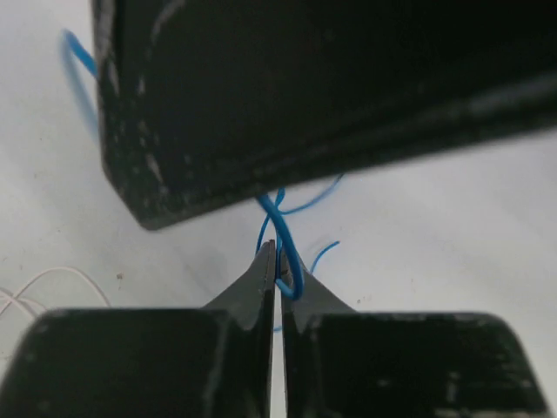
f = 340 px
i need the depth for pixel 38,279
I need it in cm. approximately 19.8 centimetres
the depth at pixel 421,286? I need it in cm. approximately 21.8 centimetres
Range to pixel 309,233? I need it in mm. approximately 221 millimetres
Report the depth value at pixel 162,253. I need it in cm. approximately 20.9 centimetres
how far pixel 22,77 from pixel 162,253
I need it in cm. approximately 16.3 centimetres
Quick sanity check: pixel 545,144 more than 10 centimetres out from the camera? yes
